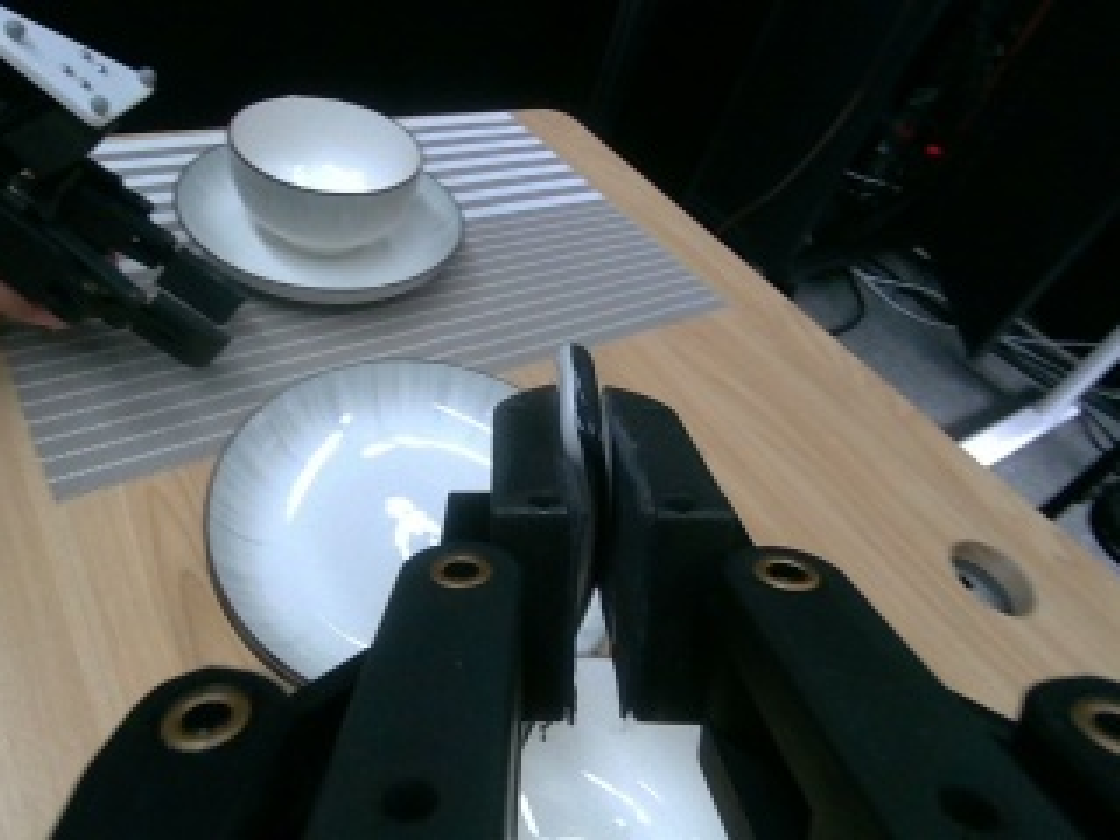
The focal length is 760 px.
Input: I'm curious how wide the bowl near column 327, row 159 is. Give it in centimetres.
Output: I'd put it at 10.9cm.
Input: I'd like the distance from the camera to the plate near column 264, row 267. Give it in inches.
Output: It's about 18.0in away.
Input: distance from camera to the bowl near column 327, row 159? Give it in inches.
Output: The depth is 19.6in.
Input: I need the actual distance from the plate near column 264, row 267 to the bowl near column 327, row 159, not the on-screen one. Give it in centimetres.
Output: They're about 9.3cm apart.
